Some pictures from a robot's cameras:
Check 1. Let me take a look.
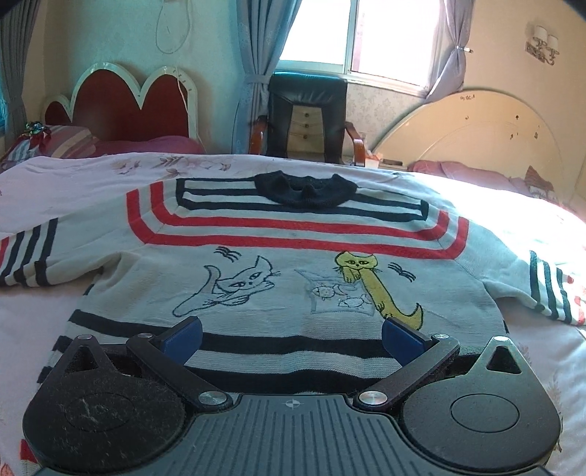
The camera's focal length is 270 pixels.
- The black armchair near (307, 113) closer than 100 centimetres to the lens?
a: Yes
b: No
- b: No
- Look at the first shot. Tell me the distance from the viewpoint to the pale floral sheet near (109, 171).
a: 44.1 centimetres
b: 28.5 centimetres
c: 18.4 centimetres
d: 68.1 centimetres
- a: 44.1 centimetres
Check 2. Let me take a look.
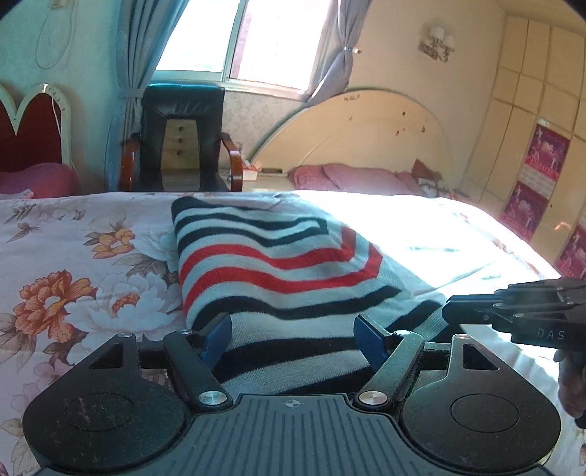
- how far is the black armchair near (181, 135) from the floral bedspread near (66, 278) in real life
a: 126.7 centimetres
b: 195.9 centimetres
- a: 126.7 centimetres
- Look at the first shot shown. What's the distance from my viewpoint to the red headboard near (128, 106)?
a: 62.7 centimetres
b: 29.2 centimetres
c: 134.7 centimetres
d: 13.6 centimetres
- c: 134.7 centimetres
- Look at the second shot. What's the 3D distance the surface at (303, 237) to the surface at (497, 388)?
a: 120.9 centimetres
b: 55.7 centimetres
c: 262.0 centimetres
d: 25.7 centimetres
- d: 25.7 centimetres
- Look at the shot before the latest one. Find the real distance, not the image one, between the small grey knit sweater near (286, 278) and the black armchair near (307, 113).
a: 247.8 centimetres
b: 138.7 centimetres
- b: 138.7 centimetres
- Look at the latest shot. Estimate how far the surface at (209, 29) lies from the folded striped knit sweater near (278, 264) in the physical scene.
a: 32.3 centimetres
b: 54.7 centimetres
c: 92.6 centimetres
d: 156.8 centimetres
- d: 156.8 centimetres
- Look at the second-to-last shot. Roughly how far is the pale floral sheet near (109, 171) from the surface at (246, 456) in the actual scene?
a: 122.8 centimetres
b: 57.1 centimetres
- b: 57.1 centimetres
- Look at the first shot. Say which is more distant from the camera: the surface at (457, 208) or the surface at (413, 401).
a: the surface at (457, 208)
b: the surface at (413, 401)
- a: the surface at (457, 208)
